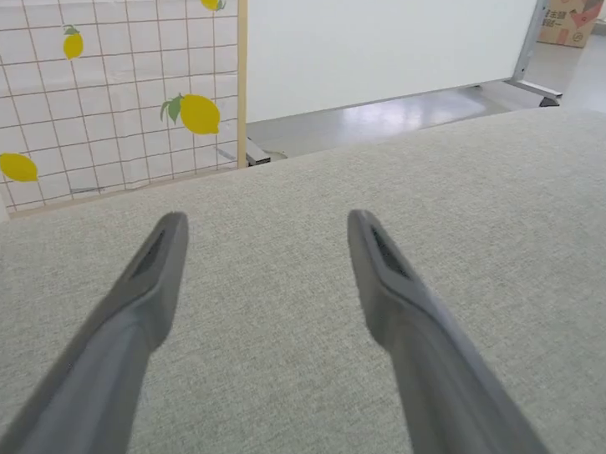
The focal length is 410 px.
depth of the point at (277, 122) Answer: Maybe 1112 mm.
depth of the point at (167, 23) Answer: Maybe 653 mm.
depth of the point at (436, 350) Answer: Maybe 84 mm.
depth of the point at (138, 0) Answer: Maybe 607 mm.
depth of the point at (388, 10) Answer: Maybe 1085 mm.
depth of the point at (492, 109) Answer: Maybe 1447 mm.
